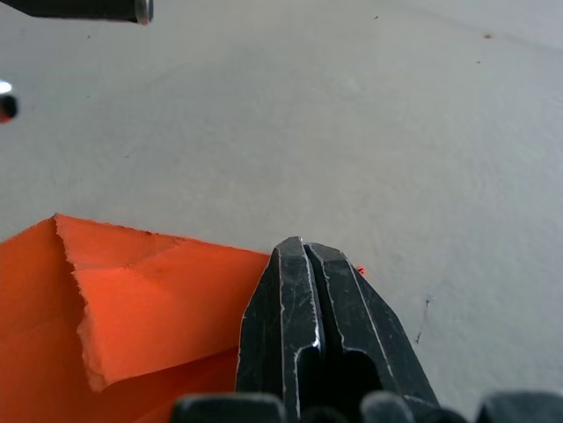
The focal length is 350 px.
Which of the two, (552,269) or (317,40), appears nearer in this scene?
(552,269)

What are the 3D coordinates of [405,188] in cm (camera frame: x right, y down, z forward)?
(4.3, -0.7, 11.8)

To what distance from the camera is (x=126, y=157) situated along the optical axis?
0.134 meters

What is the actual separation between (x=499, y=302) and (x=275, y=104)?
0.348 ft

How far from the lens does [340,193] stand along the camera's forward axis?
0.390 ft

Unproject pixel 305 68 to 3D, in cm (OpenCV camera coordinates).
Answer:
(1.1, -6.4, 15.6)

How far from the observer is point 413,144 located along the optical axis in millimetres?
129

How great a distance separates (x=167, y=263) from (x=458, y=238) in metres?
0.090

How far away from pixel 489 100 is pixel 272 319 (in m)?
0.132

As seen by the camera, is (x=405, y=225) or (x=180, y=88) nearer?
(x=405, y=225)

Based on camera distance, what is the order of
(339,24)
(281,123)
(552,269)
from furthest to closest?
(339,24)
(281,123)
(552,269)

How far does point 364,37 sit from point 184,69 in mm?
88

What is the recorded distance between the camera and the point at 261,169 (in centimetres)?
12.6

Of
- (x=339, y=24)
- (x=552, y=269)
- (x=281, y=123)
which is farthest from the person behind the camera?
(x=339, y=24)

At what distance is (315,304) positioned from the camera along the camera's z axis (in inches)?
2.56

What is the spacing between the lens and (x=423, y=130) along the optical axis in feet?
0.433

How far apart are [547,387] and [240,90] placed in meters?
0.143

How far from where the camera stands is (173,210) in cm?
11.8

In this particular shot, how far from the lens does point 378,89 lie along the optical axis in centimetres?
14.6

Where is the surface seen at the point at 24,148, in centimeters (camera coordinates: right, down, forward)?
(-10.6, -2.5, 14.0)

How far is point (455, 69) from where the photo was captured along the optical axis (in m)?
0.150

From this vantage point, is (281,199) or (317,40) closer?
(281,199)

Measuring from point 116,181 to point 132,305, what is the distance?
5.5cm
